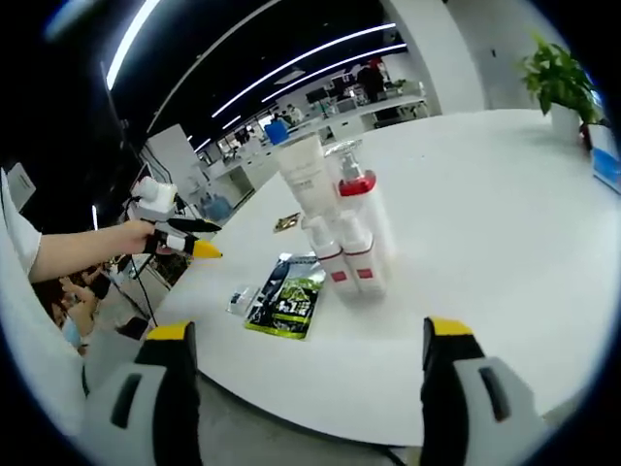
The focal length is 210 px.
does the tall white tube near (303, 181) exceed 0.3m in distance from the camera No
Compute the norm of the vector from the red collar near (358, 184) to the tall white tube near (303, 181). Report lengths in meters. 0.06m
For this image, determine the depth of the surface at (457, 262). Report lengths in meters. 0.20m
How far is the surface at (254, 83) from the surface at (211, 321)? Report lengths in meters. 5.14m
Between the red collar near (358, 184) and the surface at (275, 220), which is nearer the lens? The red collar near (358, 184)
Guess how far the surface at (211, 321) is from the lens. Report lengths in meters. 0.32m
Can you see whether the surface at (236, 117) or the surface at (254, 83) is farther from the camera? The surface at (236, 117)
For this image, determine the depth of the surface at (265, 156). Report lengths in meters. 2.70m
